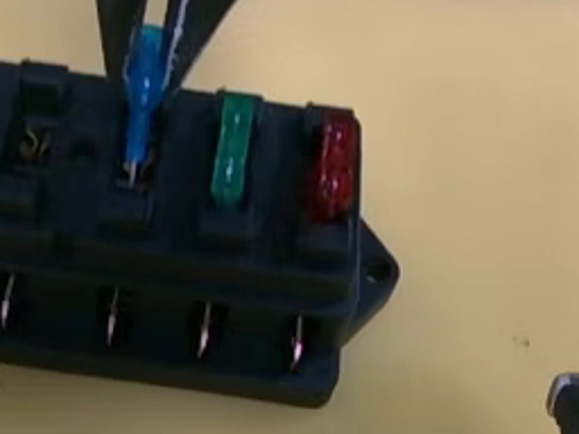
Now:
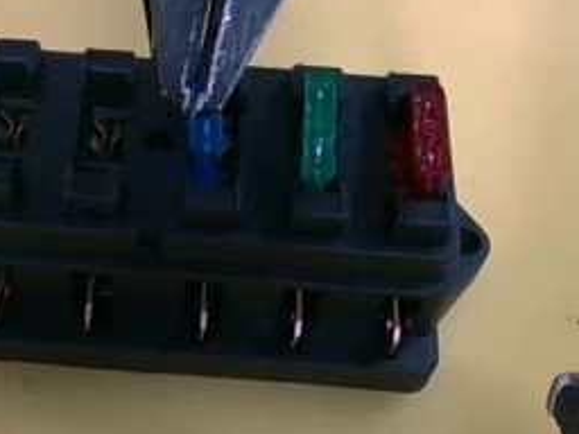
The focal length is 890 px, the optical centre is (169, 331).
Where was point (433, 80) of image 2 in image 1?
[348, 113]
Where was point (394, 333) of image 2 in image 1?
[296, 349]
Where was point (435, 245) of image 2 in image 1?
[336, 267]
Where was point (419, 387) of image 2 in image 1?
[321, 403]
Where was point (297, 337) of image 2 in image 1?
[203, 348]
